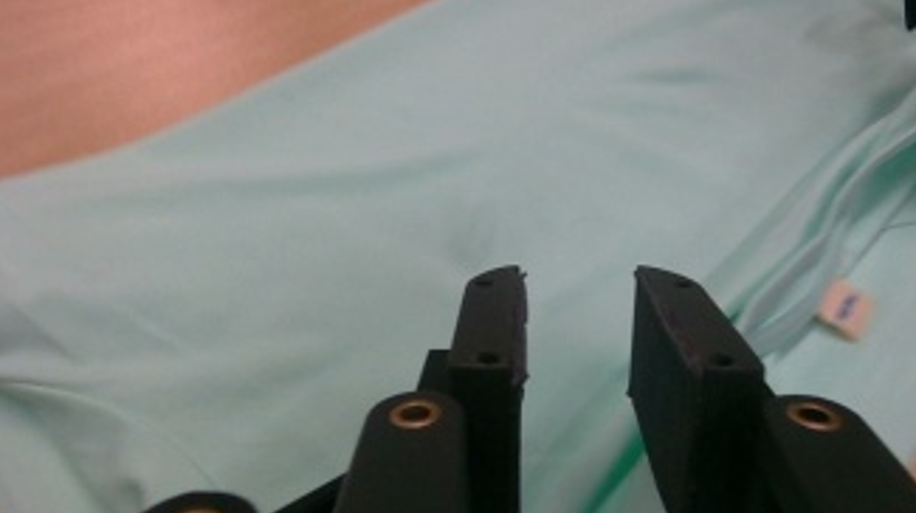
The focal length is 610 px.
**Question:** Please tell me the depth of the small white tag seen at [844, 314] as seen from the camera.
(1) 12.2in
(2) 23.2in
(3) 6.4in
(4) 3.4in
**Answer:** (3) 6.4in

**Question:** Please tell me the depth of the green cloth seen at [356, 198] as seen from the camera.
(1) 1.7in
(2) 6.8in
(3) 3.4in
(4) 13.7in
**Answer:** (2) 6.8in

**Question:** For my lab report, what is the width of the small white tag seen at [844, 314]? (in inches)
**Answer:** 0.5in

